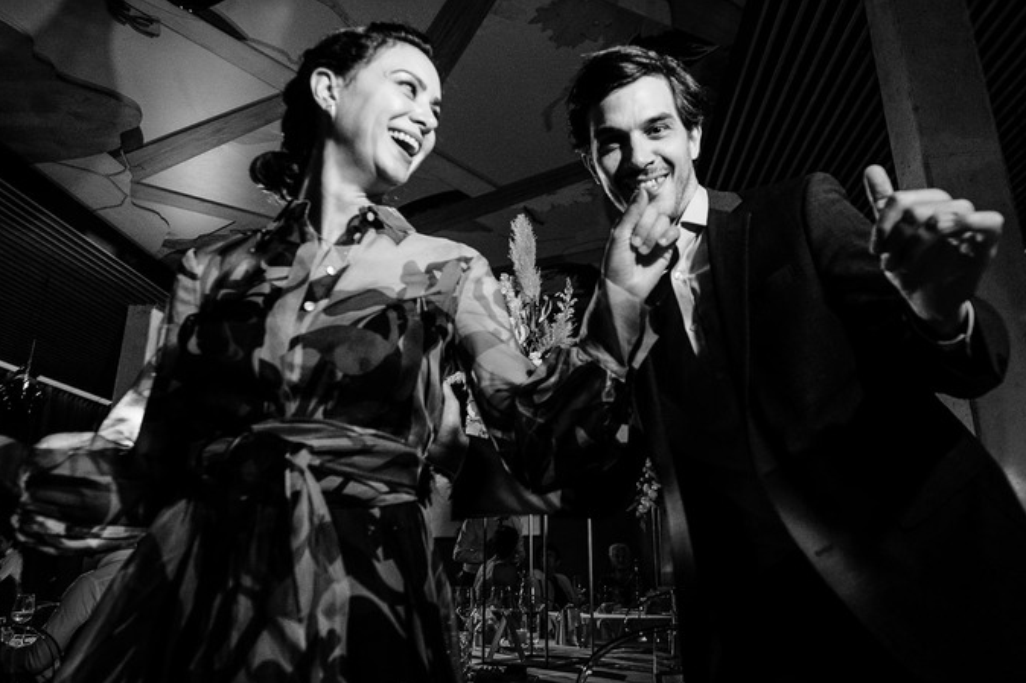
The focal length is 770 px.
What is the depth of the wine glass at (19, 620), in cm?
529.3
